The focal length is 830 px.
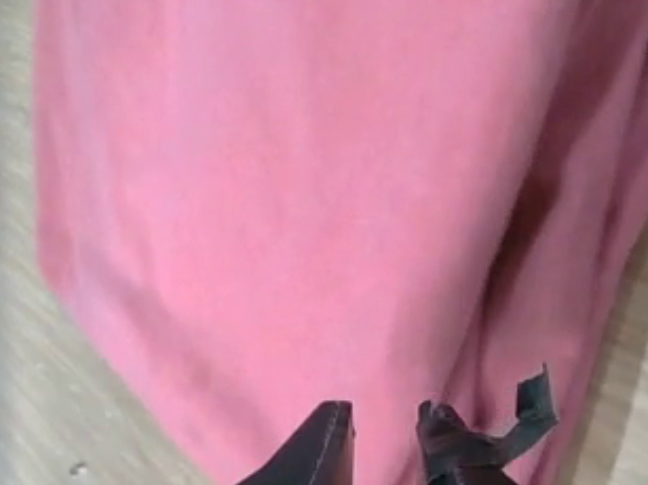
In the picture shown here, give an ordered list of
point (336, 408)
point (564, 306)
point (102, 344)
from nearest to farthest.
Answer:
point (336, 408) < point (564, 306) < point (102, 344)

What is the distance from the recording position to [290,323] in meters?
0.210

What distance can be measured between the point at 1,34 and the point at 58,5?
13.2 cm

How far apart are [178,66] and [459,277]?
130 mm

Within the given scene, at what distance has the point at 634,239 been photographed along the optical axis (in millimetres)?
162

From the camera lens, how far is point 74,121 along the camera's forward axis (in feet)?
1.050

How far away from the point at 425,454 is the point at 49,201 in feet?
0.866

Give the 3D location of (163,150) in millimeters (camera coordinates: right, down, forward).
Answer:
(-49, -27, 262)

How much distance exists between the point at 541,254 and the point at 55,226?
0.787ft

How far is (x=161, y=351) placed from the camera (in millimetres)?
273

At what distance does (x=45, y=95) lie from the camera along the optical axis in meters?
0.342

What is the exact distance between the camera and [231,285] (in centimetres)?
23.9

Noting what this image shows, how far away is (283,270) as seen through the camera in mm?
209

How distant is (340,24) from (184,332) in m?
0.124

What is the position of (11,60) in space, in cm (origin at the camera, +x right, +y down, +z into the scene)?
(-15.3, -8.9, 43.1)

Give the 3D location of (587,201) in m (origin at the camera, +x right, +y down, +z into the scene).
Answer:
(0.050, -0.008, 0.153)

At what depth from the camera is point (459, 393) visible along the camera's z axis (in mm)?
170

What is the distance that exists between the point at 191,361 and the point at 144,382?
33mm

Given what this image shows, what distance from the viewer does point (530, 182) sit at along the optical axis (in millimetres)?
156

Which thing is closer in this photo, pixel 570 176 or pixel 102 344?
pixel 570 176

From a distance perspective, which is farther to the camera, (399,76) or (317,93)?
(317,93)

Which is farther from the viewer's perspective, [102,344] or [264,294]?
[102,344]

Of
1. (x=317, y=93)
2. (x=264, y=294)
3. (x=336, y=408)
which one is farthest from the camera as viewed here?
(x=264, y=294)
